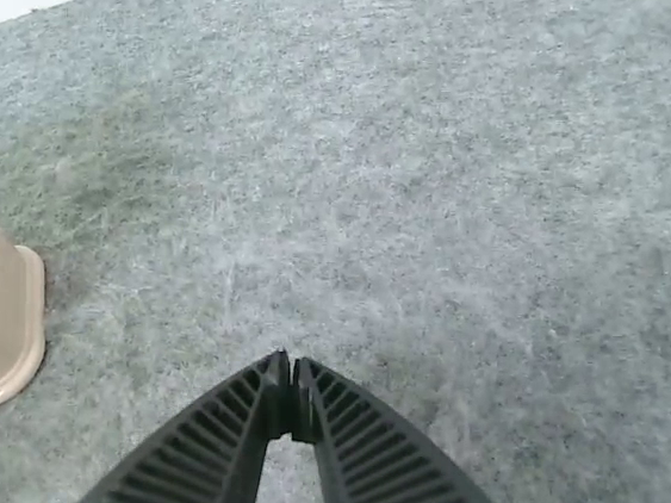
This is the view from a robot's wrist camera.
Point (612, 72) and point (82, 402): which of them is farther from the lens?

point (612, 72)

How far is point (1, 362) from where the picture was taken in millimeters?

178

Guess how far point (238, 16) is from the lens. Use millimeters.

278

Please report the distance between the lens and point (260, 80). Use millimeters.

250

